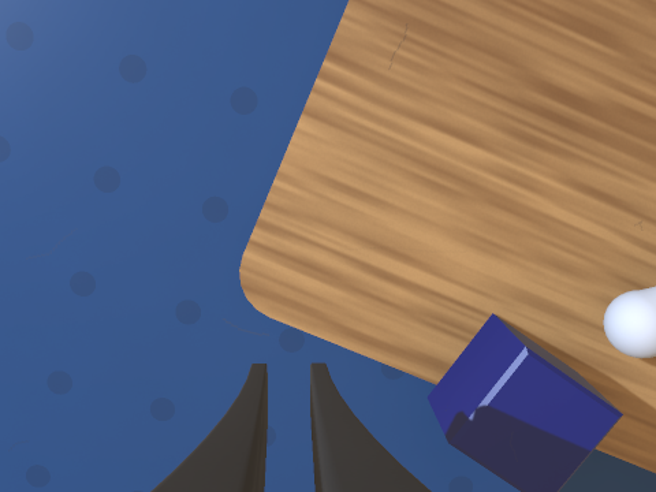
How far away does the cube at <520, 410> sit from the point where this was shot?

~0.218 m

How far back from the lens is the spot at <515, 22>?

~0.233 m

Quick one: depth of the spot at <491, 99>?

~0.237 m

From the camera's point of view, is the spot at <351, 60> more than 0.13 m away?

yes

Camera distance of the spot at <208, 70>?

~0.231 m

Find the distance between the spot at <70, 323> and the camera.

~0.245 m

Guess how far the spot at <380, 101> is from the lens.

~0.235 m

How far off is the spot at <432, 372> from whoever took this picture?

~0.255 m

